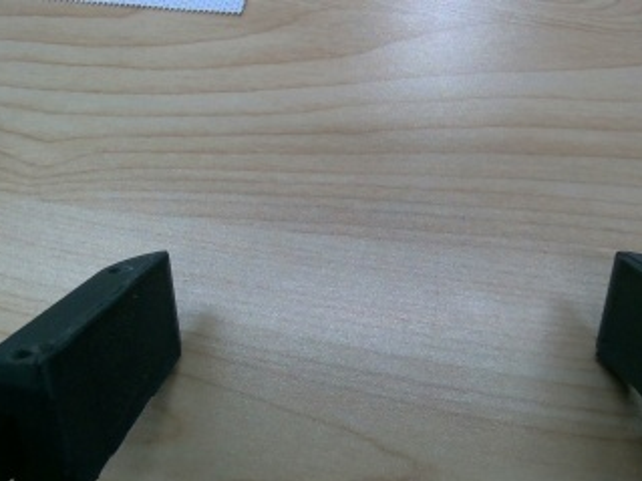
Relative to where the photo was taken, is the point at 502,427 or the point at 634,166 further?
the point at 634,166

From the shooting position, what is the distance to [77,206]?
0.118 metres

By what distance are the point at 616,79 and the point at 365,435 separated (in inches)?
5.00

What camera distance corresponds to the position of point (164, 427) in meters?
0.092

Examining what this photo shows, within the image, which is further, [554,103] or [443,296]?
[554,103]

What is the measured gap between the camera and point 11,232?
116mm

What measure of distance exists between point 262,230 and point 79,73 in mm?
83

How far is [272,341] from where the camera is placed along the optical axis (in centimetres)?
9.8

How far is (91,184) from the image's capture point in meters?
0.121

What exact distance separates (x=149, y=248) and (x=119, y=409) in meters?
0.050

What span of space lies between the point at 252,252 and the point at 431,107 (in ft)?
0.220

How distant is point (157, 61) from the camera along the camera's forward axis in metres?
0.141

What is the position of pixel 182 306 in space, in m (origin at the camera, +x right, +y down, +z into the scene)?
(-0.032, 0.015, 0.103)

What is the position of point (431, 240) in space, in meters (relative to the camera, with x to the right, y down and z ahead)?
(0.028, 0.000, 0.107)

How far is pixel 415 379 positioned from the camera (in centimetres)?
9.2

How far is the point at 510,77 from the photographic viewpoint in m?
0.130

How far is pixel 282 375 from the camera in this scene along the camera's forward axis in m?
0.095

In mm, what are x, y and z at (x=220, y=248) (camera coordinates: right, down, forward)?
(-25, 2, 110)

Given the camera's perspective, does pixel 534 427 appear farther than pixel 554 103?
No

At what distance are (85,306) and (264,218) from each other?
53 mm

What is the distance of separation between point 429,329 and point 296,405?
0.109 feet
